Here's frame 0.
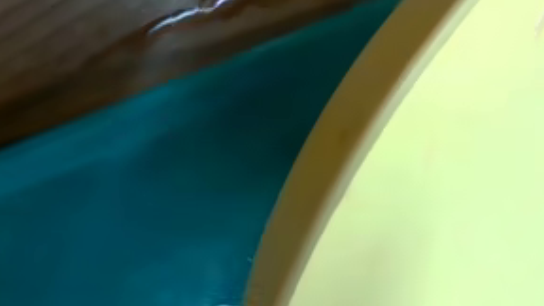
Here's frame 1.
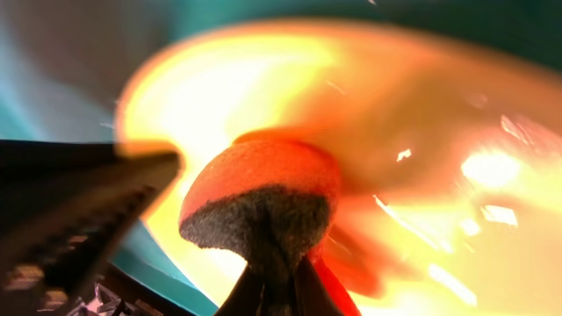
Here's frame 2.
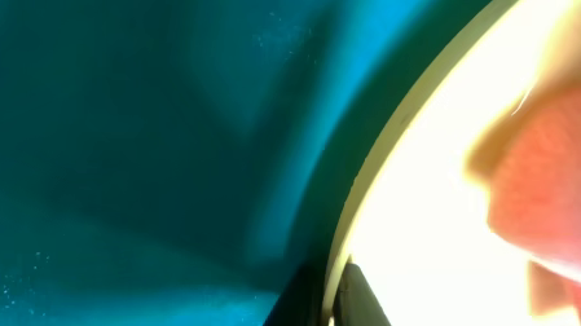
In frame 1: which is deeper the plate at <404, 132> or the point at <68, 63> the point at <68, 63>
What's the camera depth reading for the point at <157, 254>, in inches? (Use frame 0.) 8.8 in
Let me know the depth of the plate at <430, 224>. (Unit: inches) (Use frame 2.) 3.6 in
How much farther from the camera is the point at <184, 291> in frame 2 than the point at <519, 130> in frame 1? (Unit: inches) 1.1 in
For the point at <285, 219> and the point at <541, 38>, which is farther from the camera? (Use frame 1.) the point at <285, 219>
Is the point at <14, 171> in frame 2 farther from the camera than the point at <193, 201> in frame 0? nope
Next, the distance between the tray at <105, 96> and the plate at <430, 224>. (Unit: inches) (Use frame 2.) 2.7 in
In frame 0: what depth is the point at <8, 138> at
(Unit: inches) 8.0 in
